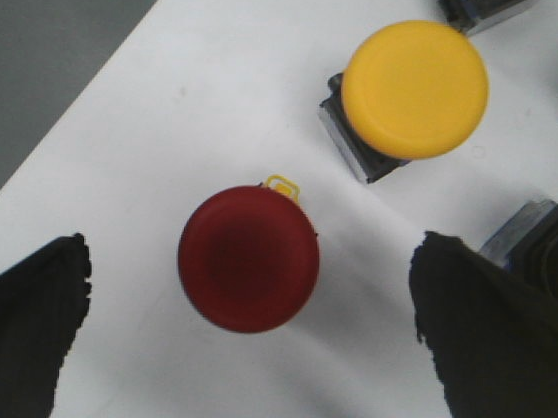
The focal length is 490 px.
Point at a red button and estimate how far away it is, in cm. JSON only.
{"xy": [248, 248], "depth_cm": 13.0}
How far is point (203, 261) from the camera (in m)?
0.131
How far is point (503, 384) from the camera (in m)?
0.078
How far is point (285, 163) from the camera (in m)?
0.207
